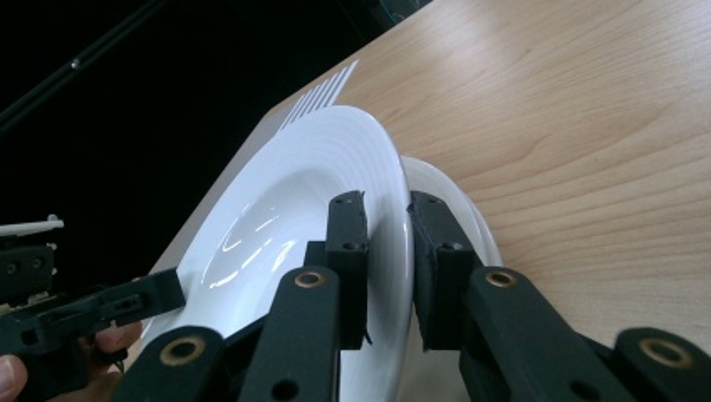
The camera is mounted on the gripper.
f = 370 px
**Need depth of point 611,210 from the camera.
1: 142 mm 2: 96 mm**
1: 142 mm

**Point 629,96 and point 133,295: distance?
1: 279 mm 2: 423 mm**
1: 279 mm

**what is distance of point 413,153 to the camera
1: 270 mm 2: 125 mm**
1: 270 mm

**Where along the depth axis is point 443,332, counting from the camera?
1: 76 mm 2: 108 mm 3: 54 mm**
1: 76 mm

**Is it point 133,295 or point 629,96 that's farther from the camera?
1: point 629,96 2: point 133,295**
2: point 133,295

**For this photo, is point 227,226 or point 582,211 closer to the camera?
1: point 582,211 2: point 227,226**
1: point 582,211

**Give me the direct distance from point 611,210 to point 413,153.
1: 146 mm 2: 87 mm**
1: 146 mm

